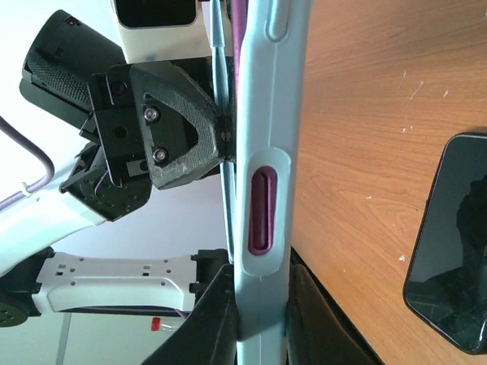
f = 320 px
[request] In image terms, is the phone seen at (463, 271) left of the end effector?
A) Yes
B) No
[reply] B) No
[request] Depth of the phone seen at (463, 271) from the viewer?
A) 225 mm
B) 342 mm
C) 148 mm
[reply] A) 225 mm
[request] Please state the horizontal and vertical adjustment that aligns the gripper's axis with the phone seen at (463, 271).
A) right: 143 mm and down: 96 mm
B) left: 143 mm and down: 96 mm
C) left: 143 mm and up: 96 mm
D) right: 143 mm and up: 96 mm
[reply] A) right: 143 mm and down: 96 mm
